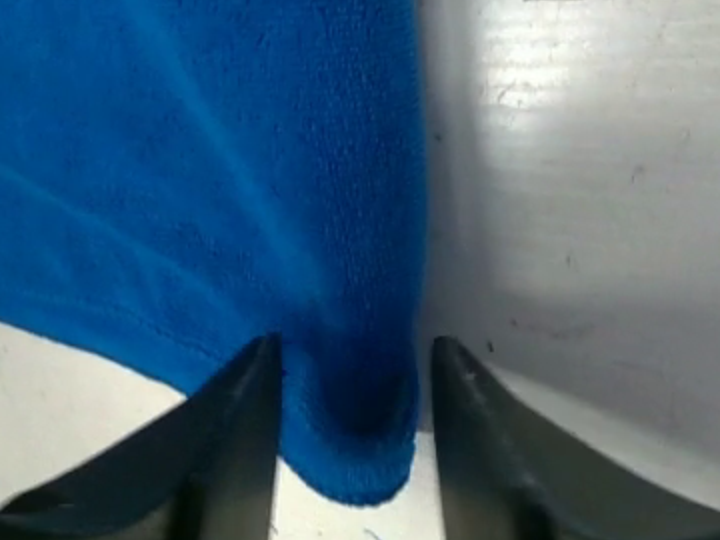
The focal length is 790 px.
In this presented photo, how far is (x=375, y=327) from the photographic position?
5.69 inches

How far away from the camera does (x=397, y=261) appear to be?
0.139 meters

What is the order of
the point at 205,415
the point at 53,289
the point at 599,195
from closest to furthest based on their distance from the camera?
the point at 205,415, the point at 599,195, the point at 53,289

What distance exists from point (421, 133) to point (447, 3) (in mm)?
21

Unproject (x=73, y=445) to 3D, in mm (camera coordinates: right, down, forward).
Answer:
(-100, 61, 275)

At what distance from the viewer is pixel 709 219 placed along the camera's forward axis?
0.118m

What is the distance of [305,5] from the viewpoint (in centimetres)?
11.8

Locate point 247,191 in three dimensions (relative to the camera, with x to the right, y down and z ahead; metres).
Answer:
(-0.021, -0.014, 0.144)

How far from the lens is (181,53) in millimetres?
131

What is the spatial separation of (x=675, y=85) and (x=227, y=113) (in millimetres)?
71

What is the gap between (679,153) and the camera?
115 mm

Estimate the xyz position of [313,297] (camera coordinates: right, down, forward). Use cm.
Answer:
(-0.9, 0.5, 14.7)

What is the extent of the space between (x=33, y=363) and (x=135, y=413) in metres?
0.049

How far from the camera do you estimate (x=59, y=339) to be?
224 millimetres

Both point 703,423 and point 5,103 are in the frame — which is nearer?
point 703,423

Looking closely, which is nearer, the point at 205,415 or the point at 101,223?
the point at 205,415

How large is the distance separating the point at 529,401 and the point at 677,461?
0.028 meters

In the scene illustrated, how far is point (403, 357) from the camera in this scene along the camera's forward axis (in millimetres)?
150

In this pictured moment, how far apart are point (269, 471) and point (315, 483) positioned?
0.111ft

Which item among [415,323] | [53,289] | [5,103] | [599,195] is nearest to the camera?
[599,195]

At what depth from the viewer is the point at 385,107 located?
12.5cm

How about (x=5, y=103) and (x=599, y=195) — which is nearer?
(x=599, y=195)

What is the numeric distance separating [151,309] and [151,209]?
30 mm
